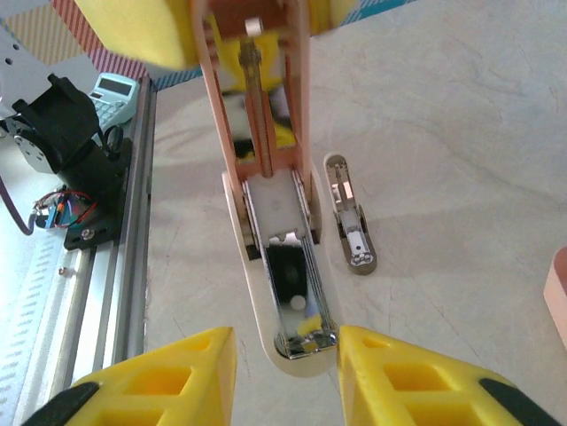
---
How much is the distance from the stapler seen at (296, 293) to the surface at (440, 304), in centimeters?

~21.6 centimetres

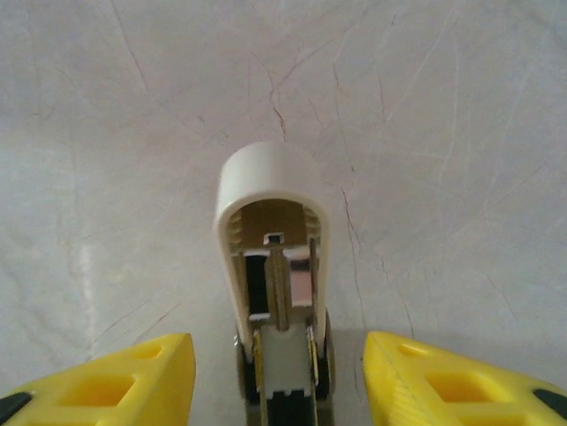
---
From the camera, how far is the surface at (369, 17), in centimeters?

~15.7 centimetres

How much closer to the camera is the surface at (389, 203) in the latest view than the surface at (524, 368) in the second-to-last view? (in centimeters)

9.8 centimetres

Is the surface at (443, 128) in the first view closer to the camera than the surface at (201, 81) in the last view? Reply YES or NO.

NO

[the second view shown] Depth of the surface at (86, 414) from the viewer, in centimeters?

~5.8 centimetres

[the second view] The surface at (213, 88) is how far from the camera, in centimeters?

~14.9 centimetres

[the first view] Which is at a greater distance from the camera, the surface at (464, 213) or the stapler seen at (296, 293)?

The surface at (464, 213)

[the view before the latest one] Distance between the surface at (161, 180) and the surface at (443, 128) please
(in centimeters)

~35.8 centimetres

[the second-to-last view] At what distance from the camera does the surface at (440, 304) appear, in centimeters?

~27.6 centimetres

